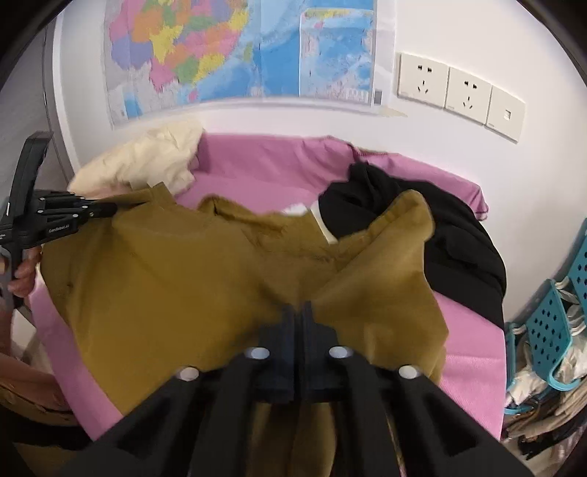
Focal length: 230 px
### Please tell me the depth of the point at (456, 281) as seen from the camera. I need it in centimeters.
22.2 cm, roughly.

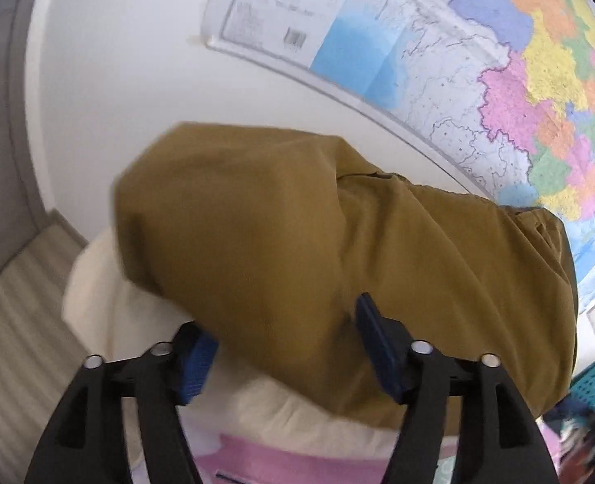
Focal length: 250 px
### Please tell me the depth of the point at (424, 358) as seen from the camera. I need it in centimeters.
6.6 cm, roughly.

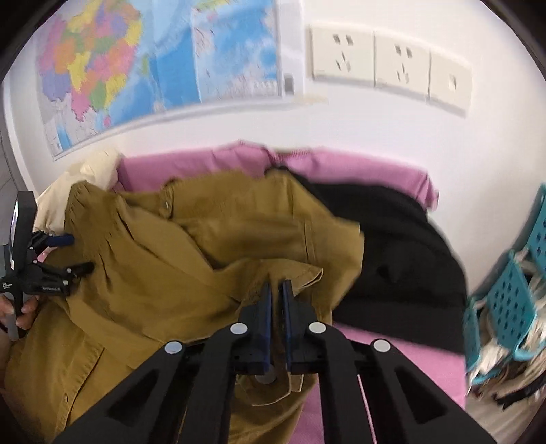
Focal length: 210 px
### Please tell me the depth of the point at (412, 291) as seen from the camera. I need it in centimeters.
17.0 cm, roughly.

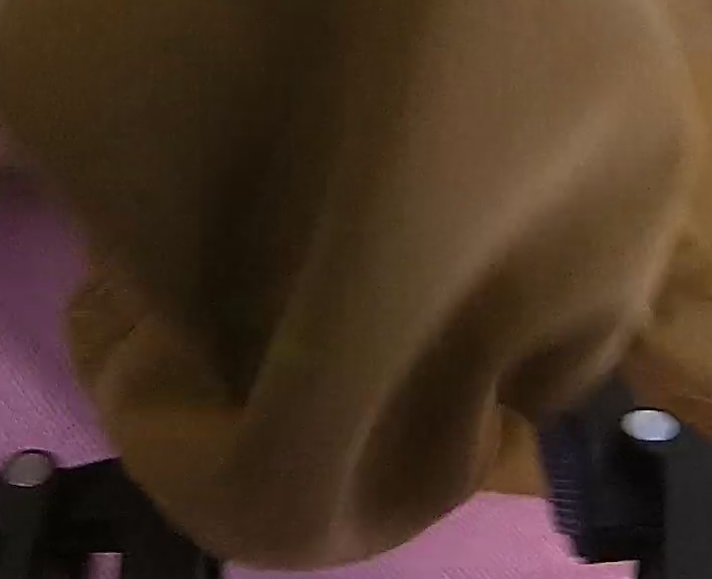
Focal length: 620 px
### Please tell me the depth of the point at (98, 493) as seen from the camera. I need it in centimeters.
7.9 cm, roughly.

